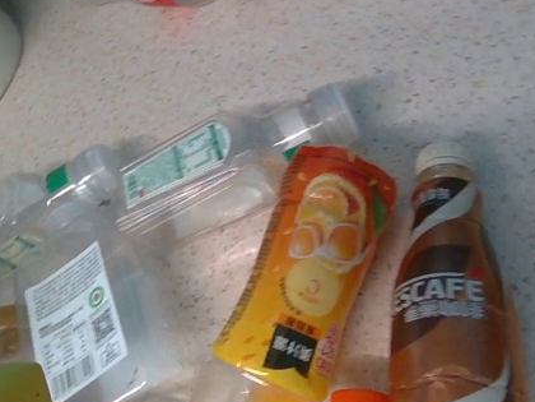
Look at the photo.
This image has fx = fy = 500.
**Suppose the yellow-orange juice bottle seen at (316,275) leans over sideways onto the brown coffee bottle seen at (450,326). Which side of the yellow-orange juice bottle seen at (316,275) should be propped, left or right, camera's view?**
right

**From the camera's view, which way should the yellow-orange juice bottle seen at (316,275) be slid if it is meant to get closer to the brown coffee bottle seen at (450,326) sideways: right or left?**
right

